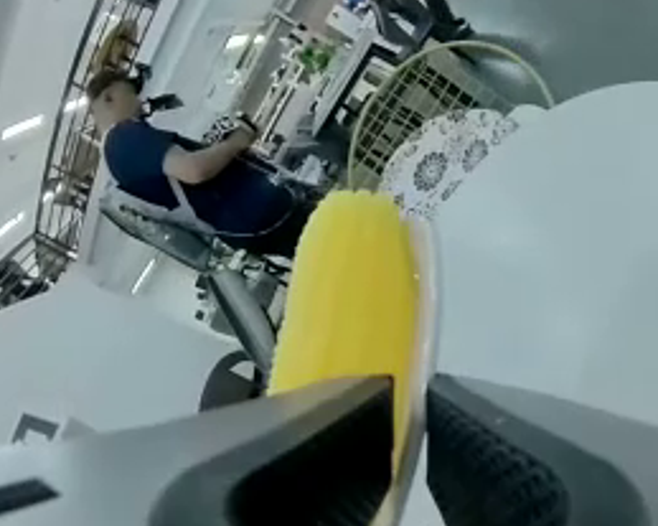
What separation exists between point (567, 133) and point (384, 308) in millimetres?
329

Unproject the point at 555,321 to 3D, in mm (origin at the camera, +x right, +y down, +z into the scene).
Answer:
(180, 54, 280)

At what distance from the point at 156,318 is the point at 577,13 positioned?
160.03 inches

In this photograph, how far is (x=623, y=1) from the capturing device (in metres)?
1.142

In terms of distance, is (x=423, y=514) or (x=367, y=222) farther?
(x=423, y=514)

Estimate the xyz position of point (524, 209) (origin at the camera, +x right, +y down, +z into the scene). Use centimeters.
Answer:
(19.9, -5.1, 35.6)

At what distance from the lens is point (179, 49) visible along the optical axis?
12.767 ft

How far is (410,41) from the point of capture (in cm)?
172.7

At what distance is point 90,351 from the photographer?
9.814 feet

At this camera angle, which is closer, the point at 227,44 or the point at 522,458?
the point at 522,458

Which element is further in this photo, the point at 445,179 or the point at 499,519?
the point at 445,179

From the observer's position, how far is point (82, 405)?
2577 mm

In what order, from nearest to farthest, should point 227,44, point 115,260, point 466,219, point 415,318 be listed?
point 415,318
point 466,219
point 227,44
point 115,260

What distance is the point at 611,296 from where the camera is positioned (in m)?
0.234

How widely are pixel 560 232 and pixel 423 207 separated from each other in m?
0.583

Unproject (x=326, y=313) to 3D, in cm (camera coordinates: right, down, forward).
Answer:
(-0.1, 1.7, 13.4)

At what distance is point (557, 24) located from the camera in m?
1.575

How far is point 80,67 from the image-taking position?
4.190 meters

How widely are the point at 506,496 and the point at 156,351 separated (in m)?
3.635

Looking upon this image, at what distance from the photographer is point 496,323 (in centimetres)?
34.5

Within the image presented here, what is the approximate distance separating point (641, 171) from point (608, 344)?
0.141 metres

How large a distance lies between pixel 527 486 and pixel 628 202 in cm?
27.3

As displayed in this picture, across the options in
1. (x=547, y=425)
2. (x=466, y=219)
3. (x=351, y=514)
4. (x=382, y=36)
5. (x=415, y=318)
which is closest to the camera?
(x=547, y=425)
